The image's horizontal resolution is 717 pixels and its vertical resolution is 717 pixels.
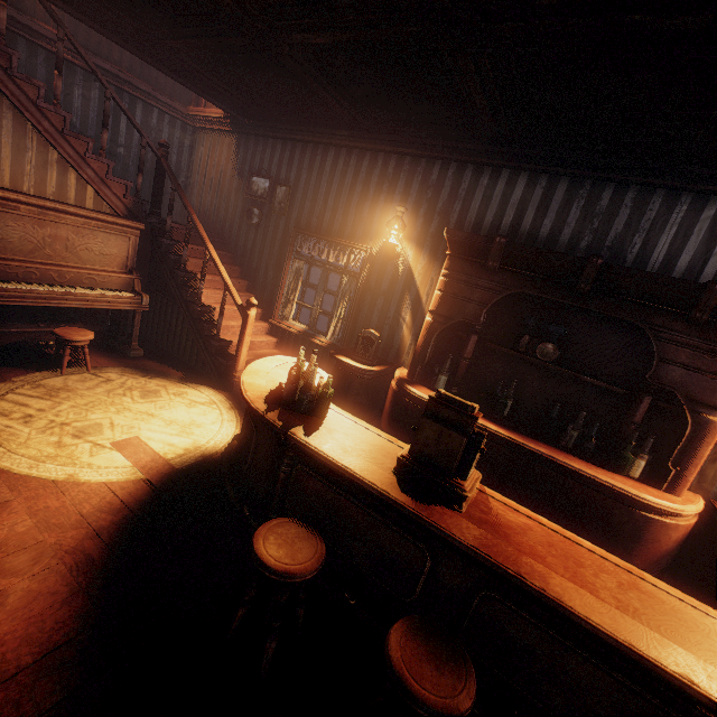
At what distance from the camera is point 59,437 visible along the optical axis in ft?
10.5

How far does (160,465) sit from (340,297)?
3389 mm

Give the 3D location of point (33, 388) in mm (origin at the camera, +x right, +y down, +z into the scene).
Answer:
(-3431, 313, 3779)

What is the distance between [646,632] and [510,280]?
3204 millimetres

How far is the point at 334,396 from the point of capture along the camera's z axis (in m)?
4.83

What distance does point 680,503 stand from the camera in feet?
10.8

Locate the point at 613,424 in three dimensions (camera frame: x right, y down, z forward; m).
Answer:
(2.79, 0.72, 3.93)

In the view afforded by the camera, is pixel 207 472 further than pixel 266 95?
No

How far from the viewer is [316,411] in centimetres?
280

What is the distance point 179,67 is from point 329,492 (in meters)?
5.77

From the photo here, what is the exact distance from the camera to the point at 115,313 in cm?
538

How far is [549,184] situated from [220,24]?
3770 millimetres

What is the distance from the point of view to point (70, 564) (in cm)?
219

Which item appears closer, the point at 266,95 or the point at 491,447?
the point at 491,447

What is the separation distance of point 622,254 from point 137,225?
6172 mm

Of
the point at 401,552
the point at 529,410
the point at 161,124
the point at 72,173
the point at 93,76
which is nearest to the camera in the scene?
the point at 401,552

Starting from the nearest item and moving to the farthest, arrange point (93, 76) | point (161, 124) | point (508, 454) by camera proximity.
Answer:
1. point (508, 454)
2. point (93, 76)
3. point (161, 124)

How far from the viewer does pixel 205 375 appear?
17.6 ft

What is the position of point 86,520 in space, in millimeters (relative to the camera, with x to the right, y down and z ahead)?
(-1900, 1132, 2508)

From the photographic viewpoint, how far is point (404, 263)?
199 inches

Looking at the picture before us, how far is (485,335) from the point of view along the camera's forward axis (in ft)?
14.9

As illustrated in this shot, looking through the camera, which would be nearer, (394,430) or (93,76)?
(394,430)

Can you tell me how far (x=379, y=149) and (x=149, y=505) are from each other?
16.5ft
